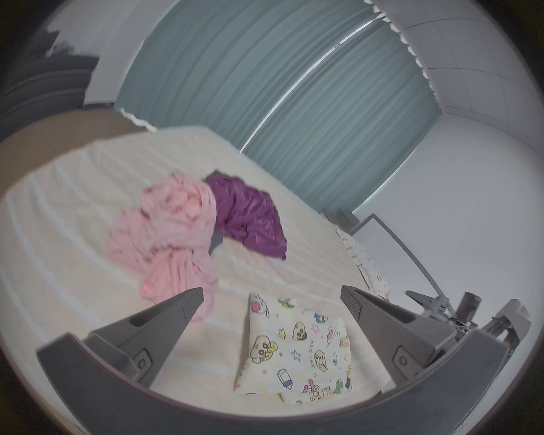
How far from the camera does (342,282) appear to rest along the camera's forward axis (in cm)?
67.5

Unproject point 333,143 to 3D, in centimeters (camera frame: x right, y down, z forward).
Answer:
(66.5, -79.8, 140.6)

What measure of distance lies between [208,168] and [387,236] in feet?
5.754

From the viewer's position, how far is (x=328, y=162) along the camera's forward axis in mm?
1530

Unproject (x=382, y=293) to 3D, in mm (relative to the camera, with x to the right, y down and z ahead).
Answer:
(919, 625, 941)

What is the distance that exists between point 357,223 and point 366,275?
935 mm

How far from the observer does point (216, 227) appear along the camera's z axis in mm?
339

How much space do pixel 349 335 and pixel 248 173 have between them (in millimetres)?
928

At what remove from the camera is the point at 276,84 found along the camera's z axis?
3.468 feet

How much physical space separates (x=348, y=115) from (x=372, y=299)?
69.97 inches

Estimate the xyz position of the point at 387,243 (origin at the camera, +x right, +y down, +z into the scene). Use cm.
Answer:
(123.1, 27.1, 129.6)

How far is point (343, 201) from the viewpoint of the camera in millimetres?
1831

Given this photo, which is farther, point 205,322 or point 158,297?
point 205,322

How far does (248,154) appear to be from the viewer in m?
1.429

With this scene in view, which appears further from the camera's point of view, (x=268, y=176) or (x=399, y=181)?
(x=399, y=181)

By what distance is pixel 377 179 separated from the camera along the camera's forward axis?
65.76 inches

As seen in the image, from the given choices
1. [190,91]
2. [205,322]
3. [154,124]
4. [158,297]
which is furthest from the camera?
[154,124]

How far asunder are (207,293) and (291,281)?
29.3cm

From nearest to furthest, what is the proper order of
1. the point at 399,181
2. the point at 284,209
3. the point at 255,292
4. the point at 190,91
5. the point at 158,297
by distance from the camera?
the point at 158,297 < the point at 255,292 < the point at 284,209 < the point at 190,91 < the point at 399,181

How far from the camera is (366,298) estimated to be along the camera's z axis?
6.8 cm

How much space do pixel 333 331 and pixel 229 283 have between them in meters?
0.296

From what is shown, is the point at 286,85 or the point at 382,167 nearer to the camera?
the point at 286,85

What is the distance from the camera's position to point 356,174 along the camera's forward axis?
162.6 cm
